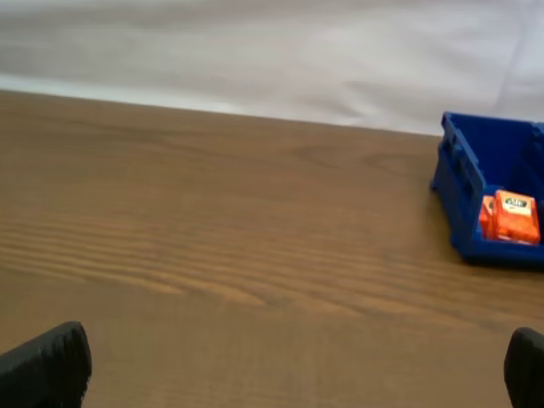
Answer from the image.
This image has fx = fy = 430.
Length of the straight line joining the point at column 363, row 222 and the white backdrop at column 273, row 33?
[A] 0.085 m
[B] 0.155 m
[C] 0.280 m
[C] 0.280 m
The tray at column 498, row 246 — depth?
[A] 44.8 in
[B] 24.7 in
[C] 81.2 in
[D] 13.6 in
[D] 13.6 in
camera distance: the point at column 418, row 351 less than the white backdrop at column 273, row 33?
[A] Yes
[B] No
[A] Yes
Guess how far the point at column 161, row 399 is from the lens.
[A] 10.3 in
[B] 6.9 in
[A] 10.3 in
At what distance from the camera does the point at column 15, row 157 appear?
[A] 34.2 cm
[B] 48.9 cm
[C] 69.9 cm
[B] 48.9 cm
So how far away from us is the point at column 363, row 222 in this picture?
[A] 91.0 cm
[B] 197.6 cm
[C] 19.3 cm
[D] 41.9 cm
[D] 41.9 cm
